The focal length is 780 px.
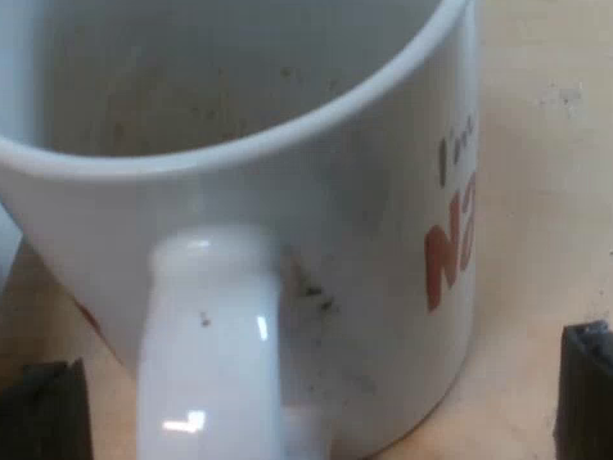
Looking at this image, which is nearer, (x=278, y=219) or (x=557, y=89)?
(x=278, y=219)

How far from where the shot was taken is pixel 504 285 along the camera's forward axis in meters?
0.190

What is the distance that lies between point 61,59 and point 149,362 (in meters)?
0.074

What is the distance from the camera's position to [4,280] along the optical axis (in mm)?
182

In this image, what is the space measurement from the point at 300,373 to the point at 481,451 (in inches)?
2.31

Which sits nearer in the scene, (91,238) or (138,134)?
(91,238)

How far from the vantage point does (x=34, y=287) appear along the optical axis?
20.9 cm

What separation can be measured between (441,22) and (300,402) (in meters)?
0.068

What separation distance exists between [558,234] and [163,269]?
0.410 ft

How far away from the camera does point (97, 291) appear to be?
4.75 inches

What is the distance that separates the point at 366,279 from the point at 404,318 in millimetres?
18

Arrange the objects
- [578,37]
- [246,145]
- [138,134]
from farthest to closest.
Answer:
[578,37]
[138,134]
[246,145]

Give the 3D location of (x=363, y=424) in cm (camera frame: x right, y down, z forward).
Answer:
(1.1, 3.8, 15.2)

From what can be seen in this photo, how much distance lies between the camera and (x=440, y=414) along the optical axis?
0.172 metres

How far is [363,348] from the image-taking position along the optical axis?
5.19 inches

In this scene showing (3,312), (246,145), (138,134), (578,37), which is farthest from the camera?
(578,37)

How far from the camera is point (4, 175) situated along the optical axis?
4.14 inches

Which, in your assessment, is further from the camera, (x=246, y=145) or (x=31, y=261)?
(x=31, y=261)

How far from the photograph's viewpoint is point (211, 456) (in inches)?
3.55

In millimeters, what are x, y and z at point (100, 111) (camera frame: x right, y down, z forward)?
(-40, -23, 154)

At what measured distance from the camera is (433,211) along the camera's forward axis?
11.9 cm

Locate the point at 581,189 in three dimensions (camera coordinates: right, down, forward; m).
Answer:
(0.071, -0.011, 0.204)

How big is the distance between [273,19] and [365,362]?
72 mm
